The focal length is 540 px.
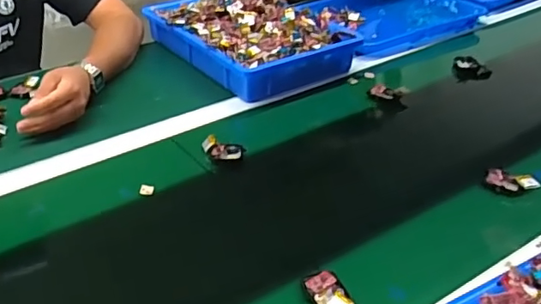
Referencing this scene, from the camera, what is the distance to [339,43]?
90.7 centimetres

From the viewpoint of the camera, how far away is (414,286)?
568 mm

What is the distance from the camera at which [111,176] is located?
688 mm

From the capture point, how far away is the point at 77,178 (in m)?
0.682

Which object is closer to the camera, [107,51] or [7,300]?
[7,300]

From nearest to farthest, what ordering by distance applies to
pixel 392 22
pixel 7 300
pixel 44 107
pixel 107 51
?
pixel 7 300, pixel 44 107, pixel 107 51, pixel 392 22

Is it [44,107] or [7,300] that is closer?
[7,300]

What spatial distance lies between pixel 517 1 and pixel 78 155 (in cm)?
98.7

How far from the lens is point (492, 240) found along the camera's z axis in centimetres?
62.8

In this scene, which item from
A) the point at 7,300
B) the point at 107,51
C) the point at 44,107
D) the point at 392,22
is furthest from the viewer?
the point at 392,22

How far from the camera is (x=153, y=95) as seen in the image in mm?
849

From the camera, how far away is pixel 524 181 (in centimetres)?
70.0

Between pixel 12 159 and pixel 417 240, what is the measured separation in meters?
0.523

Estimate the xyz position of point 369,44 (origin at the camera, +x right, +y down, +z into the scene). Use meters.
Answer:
(0.180, -0.209, 1.084)

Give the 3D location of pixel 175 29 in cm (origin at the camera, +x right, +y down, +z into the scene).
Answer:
(-17.3, -21.7, 93.8)

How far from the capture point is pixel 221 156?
72.5 cm

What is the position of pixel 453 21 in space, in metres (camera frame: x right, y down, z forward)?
(0.337, -0.251, 1.102)

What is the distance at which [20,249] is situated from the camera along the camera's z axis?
22.76 inches

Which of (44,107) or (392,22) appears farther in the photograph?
(392,22)

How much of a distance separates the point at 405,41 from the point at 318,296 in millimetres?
659

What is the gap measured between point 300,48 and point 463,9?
423 mm

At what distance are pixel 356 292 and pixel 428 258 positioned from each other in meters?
0.090

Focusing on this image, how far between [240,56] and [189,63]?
0.395 feet
